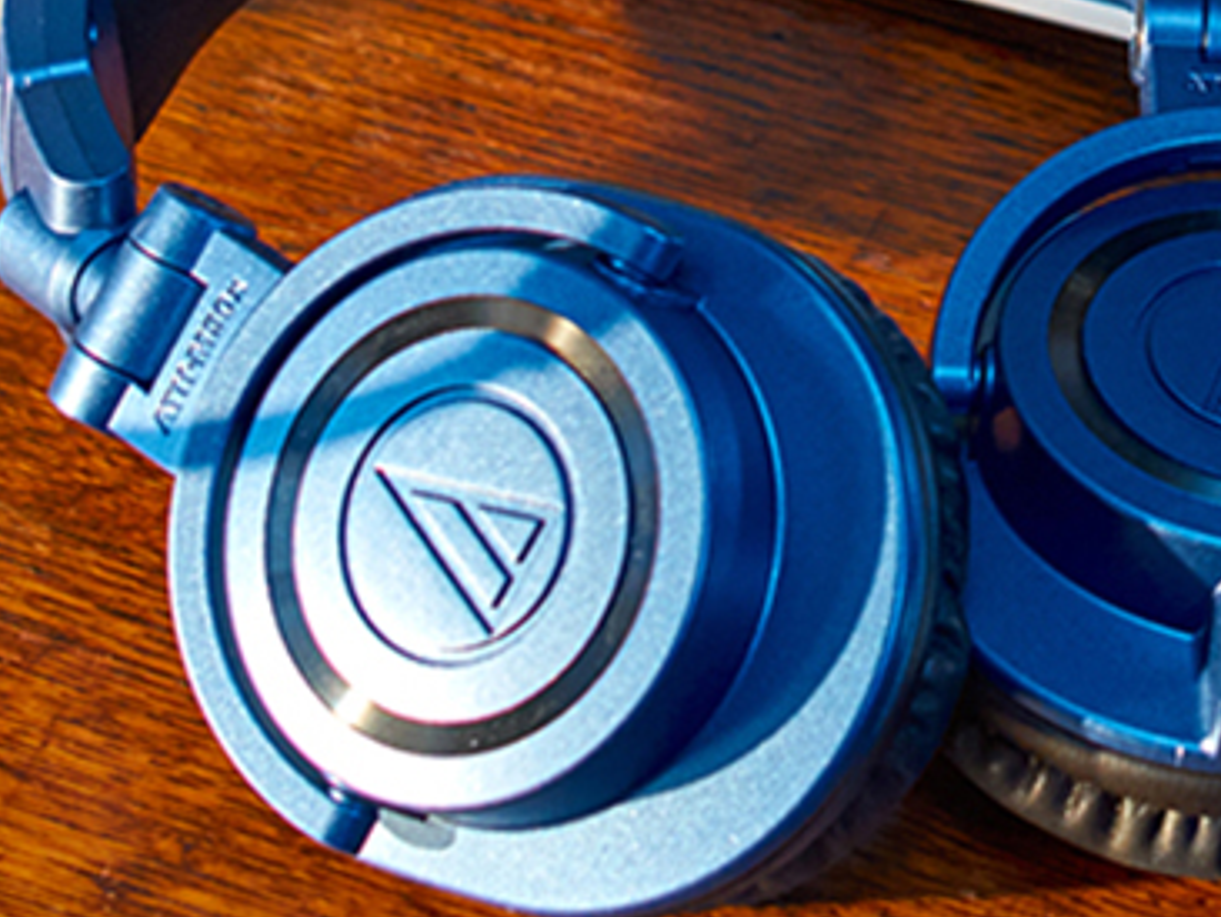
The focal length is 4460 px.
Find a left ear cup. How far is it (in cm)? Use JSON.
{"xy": [568, 548], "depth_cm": 49.7}
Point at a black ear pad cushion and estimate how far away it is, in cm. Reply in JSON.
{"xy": [935, 651], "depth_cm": 51.0}
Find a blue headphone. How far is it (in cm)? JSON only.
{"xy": [702, 405], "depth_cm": 50.0}
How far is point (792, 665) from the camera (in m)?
0.502
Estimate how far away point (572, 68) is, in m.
0.619
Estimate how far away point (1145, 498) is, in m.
0.513
